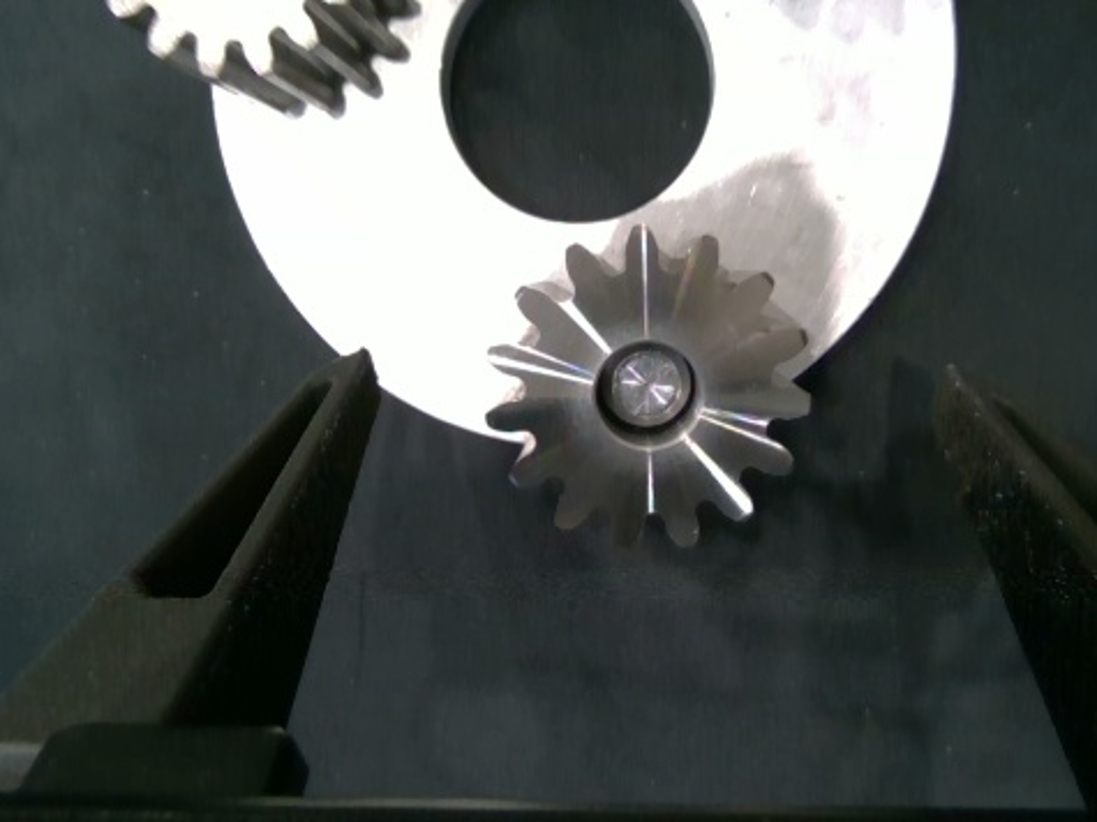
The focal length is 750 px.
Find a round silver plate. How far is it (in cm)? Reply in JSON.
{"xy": [400, 255], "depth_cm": 14.8}
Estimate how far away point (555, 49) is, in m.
0.147
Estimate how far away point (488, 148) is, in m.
0.149
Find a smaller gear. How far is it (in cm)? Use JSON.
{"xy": [273, 45], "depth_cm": 11.4}
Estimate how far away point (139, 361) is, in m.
0.157
